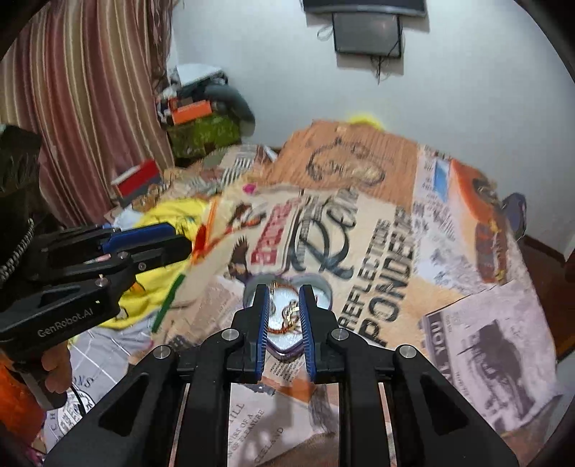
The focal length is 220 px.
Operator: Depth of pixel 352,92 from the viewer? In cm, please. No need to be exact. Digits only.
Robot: 113
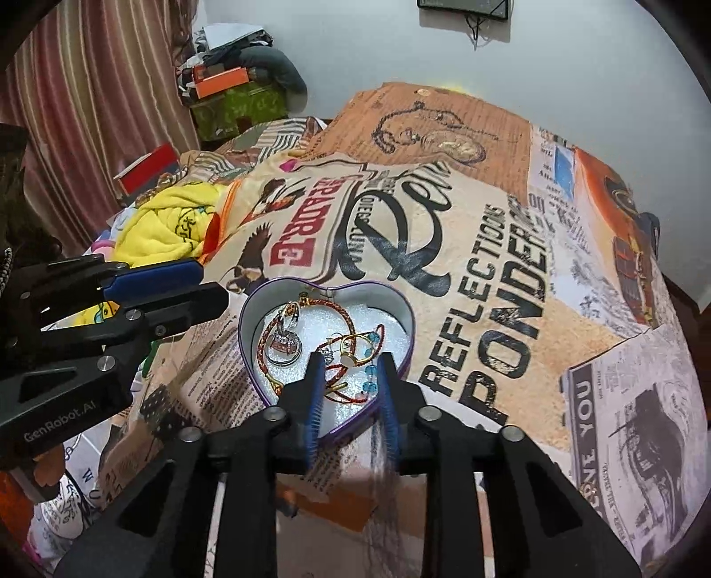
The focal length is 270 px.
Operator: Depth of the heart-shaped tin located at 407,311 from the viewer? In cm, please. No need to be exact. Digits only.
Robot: 15
